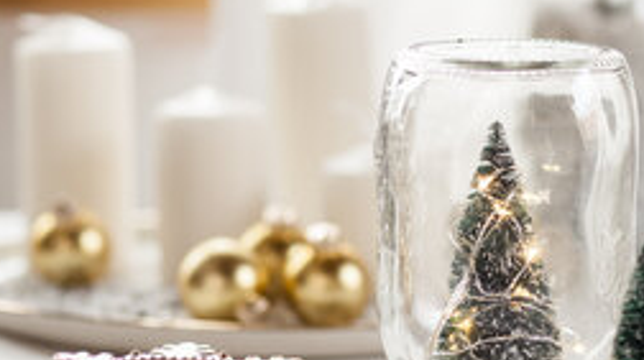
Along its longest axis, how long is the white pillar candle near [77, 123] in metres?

about 0.14 m

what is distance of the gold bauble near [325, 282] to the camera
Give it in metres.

about 1.29 m

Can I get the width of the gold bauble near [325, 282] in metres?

about 0.04 m

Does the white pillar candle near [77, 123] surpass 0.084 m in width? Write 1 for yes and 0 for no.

0

